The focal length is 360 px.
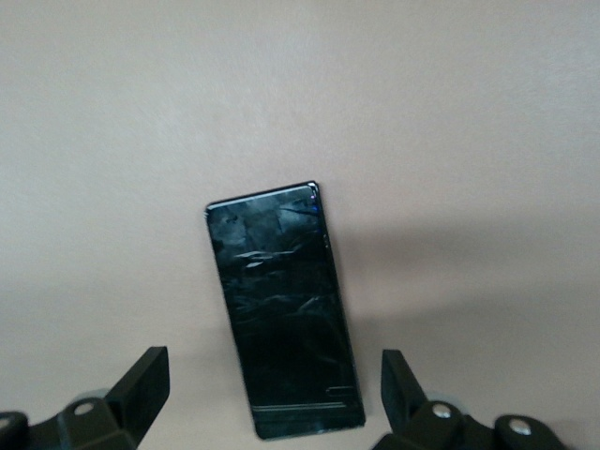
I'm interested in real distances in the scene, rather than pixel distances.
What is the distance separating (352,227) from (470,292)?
86mm

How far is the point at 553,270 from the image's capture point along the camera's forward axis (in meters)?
0.226

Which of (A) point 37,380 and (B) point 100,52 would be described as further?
(A) point 37,380

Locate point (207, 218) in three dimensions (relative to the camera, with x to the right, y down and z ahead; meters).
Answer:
(-0.059, -0.005, 0.225)

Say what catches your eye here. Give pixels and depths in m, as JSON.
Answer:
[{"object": "long black slab phone", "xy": [283, 314], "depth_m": 0.228}]

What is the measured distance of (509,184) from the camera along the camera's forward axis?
221 mm

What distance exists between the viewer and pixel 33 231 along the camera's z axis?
0.239 meters

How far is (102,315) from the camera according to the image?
0.798 feet

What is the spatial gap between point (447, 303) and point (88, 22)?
0.286 metres

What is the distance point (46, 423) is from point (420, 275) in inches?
7.74

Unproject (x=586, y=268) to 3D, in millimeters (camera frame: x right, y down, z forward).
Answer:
(178, 26, 225)

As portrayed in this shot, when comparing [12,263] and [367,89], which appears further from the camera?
[12,263]

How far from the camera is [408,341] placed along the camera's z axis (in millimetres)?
235

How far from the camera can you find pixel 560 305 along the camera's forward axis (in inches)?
8.97

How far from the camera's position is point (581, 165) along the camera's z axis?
0.218m

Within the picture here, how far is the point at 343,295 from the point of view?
234mm

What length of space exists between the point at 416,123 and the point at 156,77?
0.164 m
